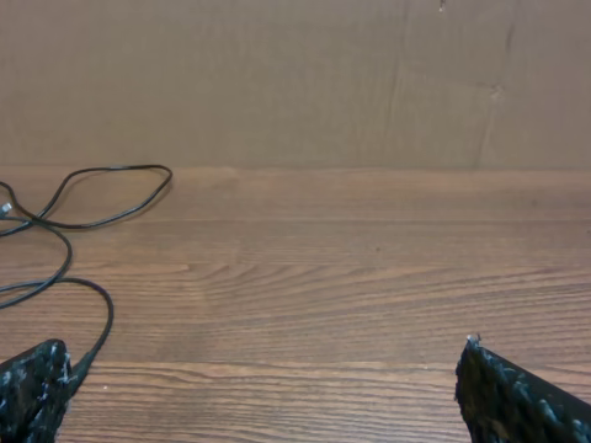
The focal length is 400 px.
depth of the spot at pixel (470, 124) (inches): 24
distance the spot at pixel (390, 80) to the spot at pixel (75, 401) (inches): 21
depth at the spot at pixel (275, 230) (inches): 18
